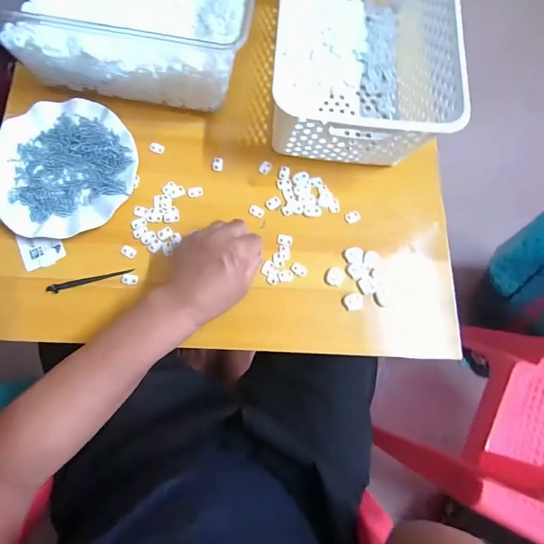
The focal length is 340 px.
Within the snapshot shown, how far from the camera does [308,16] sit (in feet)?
1.623

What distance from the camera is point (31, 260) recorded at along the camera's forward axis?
0.384 meters

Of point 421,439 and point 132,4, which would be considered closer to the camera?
point 132,4

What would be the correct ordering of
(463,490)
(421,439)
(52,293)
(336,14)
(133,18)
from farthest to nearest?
1. (421,439)
2. (463,490)
3. (336,14)
4. (133,18)
5. (52,293)

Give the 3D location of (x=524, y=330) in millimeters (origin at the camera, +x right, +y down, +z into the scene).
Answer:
(536, 120, 844)

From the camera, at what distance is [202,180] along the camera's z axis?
44.0 centimetres

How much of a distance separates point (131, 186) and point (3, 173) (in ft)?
0.531

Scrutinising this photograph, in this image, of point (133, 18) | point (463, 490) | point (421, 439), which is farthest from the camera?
point (421, 439)

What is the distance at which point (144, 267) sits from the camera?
1.335 feet

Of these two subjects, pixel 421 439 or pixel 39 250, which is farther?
pixel 421 439

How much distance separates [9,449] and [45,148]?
34.3cm

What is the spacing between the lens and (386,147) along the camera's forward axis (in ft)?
1.391

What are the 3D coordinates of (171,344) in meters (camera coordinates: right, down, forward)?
(-0.101, 0.070, 0.335)

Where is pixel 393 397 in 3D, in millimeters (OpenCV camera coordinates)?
(346, 364, 1105)

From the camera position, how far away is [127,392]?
1.098ft

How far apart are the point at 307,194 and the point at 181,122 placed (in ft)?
0.668

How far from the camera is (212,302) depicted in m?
0.341

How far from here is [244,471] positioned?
1.392 ft

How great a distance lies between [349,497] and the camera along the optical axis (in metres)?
0.448

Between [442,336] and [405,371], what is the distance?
0.678 metres

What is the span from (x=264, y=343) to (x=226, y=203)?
0.662 ft

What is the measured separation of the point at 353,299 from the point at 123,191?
31.4 centimetres

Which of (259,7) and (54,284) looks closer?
(54,284)
